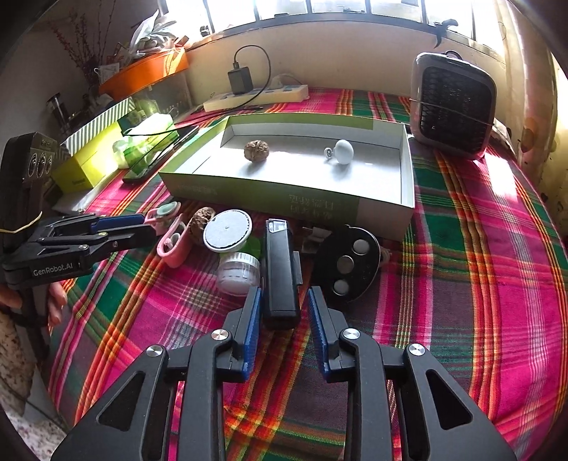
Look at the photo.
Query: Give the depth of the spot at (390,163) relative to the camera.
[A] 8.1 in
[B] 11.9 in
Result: A
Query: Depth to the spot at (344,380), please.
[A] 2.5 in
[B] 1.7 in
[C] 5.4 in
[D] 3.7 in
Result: A
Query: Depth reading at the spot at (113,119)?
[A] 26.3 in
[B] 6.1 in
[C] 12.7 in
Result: C
